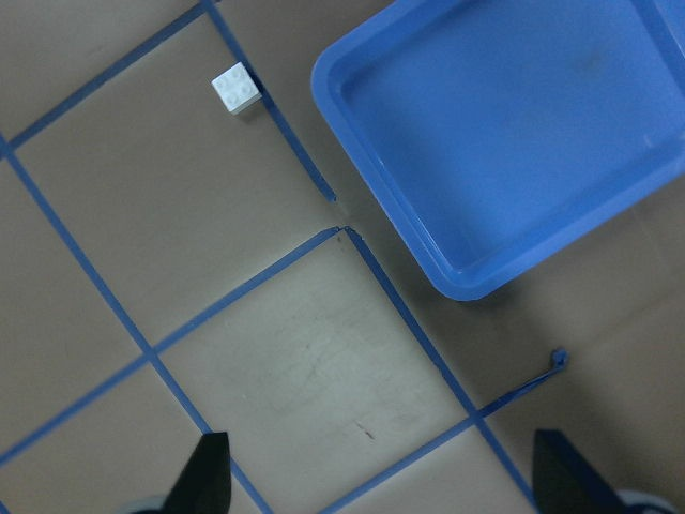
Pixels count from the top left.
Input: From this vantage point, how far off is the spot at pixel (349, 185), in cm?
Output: ~47 cm
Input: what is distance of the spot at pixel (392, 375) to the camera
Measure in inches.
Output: ~19 in
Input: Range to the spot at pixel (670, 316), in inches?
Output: ~19 in
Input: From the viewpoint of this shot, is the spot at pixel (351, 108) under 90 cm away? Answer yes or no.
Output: yes
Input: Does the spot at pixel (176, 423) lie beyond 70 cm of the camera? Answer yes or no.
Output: no
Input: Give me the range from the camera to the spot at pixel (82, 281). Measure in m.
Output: ~0.49 m
